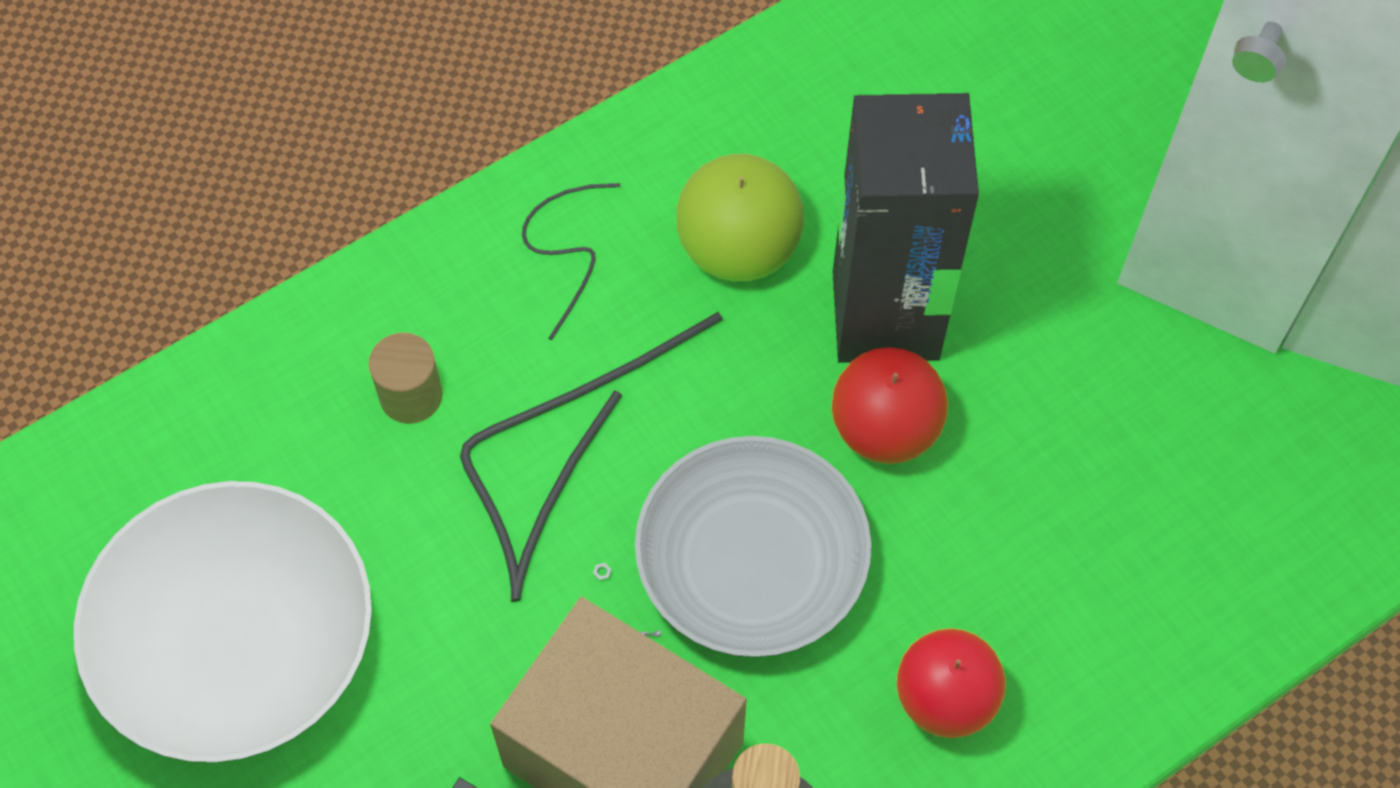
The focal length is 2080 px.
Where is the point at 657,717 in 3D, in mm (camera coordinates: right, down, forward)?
(-24, 180, 1159)

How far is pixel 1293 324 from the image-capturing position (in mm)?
1337

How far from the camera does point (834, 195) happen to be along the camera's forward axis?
1.410 metres

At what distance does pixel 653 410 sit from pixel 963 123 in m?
0.289

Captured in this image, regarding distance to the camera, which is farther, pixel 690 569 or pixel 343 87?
pixel 343 87

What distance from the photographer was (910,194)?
1.166 m

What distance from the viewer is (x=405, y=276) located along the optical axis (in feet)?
4.535

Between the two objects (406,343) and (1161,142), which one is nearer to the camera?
(406,343)

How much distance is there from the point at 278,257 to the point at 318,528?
116.0 centimetres

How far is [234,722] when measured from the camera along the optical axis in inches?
48.86

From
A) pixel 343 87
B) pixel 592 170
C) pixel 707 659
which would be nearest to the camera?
pixel 707 659

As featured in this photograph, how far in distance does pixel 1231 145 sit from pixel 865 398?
0.263 metres

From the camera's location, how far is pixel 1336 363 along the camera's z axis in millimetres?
1353

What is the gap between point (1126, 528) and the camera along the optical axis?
4.282 feet

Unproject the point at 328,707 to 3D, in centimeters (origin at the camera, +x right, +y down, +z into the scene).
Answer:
(-21.4, 18.1, 119.9)

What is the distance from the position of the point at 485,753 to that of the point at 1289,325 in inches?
22.45

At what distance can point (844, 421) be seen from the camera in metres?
1.286
